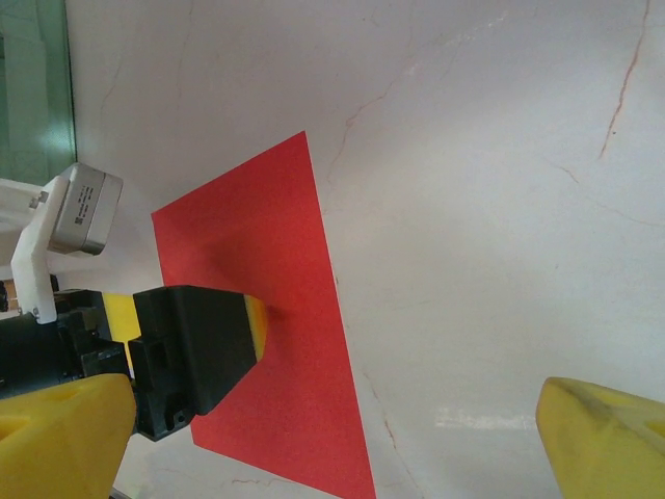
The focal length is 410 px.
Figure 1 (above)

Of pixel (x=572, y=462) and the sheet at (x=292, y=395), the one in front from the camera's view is pixel (x=572, y=462).
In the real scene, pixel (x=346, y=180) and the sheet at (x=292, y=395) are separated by 13.1 centimetres, point to point.
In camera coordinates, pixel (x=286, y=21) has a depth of 20.8 centimetres.
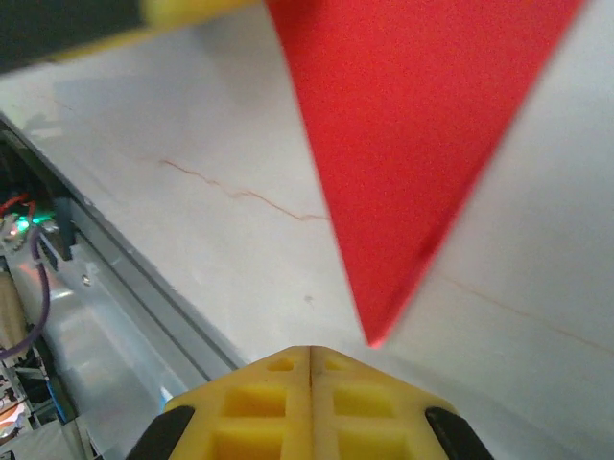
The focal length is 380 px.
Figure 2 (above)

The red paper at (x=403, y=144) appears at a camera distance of 7.8 centimetres.
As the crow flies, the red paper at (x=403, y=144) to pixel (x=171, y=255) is 13.4 centimetres.
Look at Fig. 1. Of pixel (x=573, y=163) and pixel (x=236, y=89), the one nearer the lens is pixel (x=573, y=163).
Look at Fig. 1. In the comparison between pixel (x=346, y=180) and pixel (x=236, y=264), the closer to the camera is pixel (x=346, y=180).
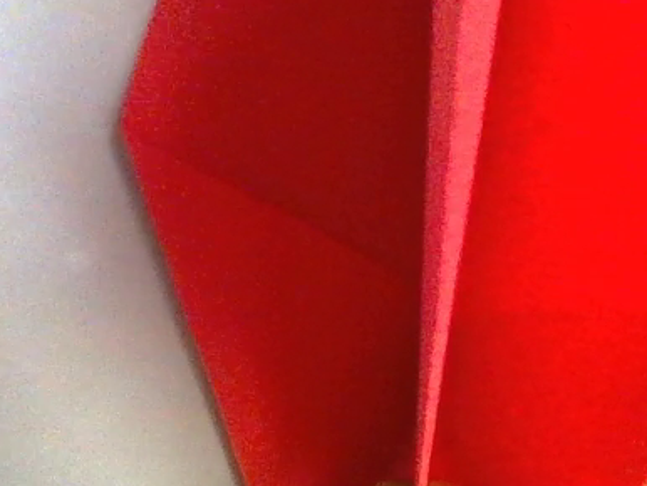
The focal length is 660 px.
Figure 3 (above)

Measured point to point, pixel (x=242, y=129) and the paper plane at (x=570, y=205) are 3.2 centimetres apart.
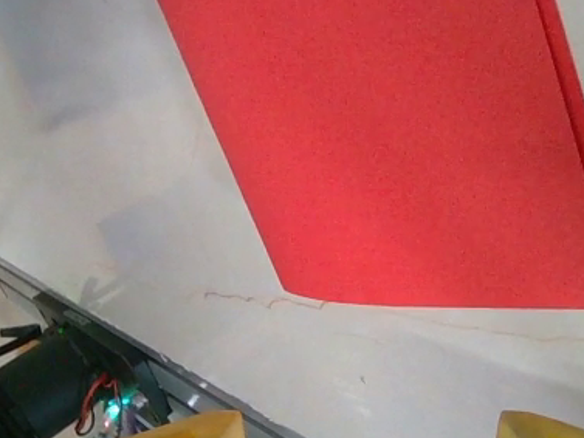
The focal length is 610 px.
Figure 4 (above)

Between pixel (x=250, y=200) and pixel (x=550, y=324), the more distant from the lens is pixel (x=250, y=200).
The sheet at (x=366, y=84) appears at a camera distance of 11.9 centimetres.
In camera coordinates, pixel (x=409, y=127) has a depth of 11.5 centimetres.
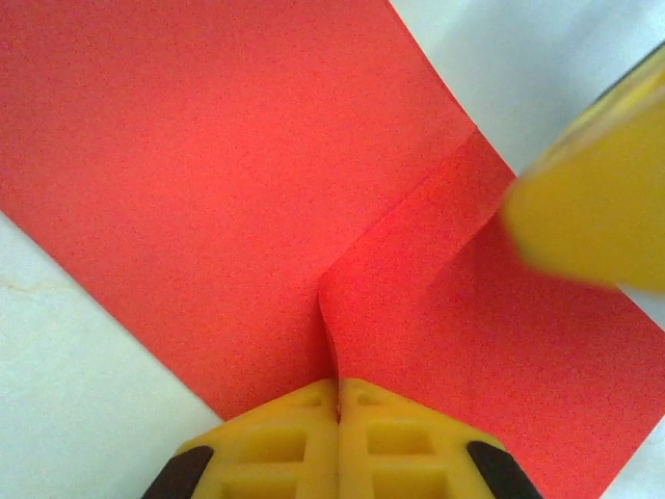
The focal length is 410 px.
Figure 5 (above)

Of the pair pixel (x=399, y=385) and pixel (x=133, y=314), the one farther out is pixel (x=399, y=385).
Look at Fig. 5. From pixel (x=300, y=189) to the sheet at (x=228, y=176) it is 1.7 centimetres.
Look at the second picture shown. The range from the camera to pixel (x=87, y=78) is 18.2 centimetres.
